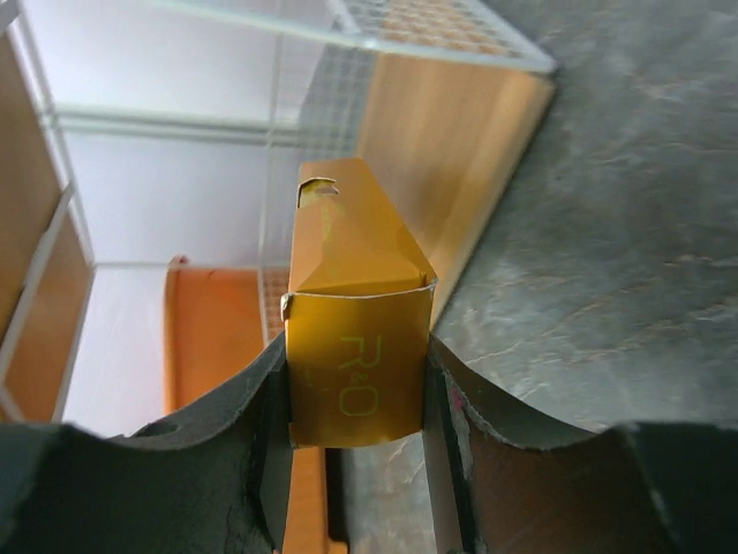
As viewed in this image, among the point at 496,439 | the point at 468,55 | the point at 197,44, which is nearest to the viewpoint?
the point at 496,439

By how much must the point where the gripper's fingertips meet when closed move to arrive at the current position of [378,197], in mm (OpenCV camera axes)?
(7, -53, 33)

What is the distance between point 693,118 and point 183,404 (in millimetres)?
427

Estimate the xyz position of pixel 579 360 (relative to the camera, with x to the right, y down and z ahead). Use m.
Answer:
(0.079, 0.030, 0.166)

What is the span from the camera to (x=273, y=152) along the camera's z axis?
0.759 m

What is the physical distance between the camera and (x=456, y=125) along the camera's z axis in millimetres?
221

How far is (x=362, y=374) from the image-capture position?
0.119 meters

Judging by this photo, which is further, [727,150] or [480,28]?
[480,28]

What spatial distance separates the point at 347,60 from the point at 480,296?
305mm

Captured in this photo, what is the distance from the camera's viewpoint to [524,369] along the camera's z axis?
7.71 inches

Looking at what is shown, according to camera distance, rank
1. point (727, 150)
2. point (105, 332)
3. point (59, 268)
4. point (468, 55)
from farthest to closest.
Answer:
point (105, 332)
point (59, 268)
point (468, 55)
point (727, 150)

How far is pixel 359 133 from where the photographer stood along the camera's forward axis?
14.66 inches

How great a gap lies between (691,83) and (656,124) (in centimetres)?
1.3

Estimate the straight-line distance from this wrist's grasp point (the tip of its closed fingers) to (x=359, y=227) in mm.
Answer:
37

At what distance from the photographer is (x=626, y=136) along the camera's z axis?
14.4cm

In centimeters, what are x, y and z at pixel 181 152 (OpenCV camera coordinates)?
(-29.5, -20.0, 71.5)

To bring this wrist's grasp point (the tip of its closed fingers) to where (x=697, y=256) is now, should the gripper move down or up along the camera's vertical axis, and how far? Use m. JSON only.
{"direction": "up", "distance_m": 0.027}

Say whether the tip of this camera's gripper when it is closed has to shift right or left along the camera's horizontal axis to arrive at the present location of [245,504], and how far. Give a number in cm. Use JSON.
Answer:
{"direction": "left", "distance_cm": 1.7}

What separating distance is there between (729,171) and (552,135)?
7.0 cm

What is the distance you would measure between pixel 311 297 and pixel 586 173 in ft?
0.369

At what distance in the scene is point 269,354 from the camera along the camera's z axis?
0.391 feet

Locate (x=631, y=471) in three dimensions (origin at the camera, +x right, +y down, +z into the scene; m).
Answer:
(0.021, 0.015, 0.035)

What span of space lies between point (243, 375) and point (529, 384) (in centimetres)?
13.3

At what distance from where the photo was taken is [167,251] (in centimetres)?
69.0

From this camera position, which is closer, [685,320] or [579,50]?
[685,320]

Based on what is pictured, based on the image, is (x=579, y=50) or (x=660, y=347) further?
(x=579, y=50)

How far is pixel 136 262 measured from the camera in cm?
67.4
